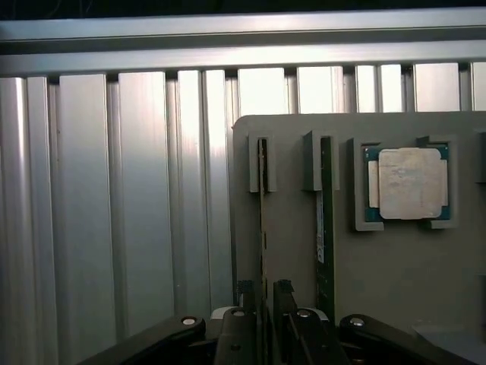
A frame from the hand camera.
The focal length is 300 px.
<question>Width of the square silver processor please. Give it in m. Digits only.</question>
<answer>0.043</answer>
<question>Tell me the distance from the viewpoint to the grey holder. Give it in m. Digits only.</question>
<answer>0.193</answer>
